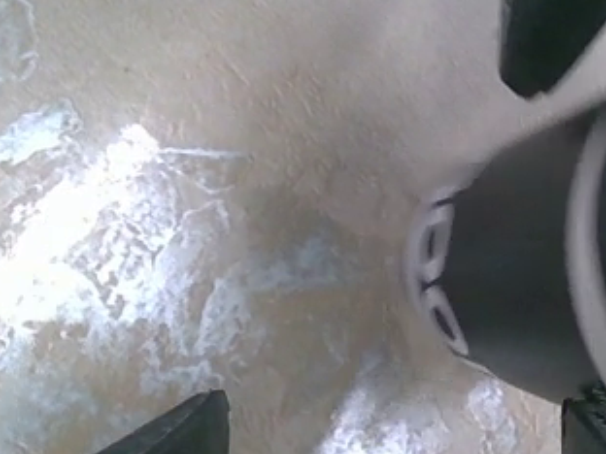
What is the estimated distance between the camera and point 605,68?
24.8 centimetres

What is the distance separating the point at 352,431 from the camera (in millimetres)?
204

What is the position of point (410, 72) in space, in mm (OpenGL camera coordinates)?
(32, 45, -225)

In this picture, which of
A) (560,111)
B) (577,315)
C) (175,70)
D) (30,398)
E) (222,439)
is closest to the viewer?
(577,315)

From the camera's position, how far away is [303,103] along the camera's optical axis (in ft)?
0.703

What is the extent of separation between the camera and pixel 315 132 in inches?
8.43

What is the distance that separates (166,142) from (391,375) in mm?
86

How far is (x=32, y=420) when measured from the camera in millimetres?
183

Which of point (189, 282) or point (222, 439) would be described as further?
point (189, 282)

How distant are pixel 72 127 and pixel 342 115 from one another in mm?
70

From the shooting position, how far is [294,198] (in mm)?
209

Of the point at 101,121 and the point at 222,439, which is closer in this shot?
the point at 222,439

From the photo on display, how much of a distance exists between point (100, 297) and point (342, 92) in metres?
0.086

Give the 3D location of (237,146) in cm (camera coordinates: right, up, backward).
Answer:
(-1.6, 2.1, -20.7)

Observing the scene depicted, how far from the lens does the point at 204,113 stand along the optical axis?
206mm

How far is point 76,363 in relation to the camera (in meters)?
0.188

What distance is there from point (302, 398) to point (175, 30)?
10.1 cm

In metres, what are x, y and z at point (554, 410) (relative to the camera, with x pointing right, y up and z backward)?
(0.078, -0.057, -0.223)

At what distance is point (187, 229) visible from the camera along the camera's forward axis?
20.0 cm

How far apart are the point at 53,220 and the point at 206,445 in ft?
0.261

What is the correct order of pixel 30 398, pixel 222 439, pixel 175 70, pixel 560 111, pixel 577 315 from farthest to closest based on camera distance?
pixel 560 111 > pixel 175 70 > pixel 30 398 > pixel 222 439 > pixel 577 315

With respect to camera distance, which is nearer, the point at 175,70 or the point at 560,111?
the point at 175,70
